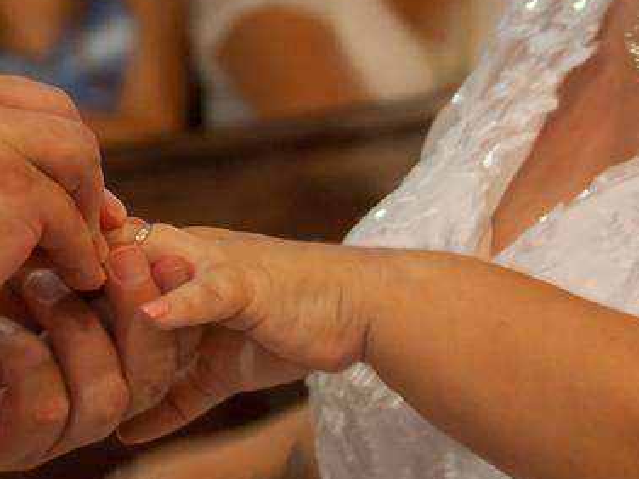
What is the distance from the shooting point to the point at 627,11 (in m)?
2.05

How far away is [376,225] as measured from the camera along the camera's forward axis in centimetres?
201

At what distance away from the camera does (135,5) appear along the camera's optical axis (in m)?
4.48

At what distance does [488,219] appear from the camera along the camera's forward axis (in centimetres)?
191

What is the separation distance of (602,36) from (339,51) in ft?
6.96

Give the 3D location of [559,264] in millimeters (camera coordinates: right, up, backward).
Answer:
(199, -21, -1754)

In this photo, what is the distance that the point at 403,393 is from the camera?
1.58m

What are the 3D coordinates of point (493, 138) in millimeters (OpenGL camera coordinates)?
(163, 95, -1983)

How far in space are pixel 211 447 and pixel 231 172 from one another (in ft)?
4.54

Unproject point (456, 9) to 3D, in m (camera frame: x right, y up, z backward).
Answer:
(0.28, 0.47, -4.33)

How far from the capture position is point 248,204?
343 centimetres

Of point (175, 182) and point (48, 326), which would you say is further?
point (175, 182)

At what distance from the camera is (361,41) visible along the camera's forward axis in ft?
13.7

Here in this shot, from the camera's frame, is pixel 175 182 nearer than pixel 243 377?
No

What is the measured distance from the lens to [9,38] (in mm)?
4450

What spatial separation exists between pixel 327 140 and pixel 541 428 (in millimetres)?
2019

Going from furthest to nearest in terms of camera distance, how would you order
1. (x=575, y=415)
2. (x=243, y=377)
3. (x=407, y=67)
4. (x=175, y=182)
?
(x=407, y=67), (x=175, y=182), (x=243, y=377), (x=575, y=415)

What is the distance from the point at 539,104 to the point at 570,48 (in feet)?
0.32

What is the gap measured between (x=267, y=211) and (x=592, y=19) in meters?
1.41

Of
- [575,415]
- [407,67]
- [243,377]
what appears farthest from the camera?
[407,67]

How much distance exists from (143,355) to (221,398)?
0.15 metres

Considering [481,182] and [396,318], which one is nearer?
[396,318]

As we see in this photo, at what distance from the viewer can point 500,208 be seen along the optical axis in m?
1.93
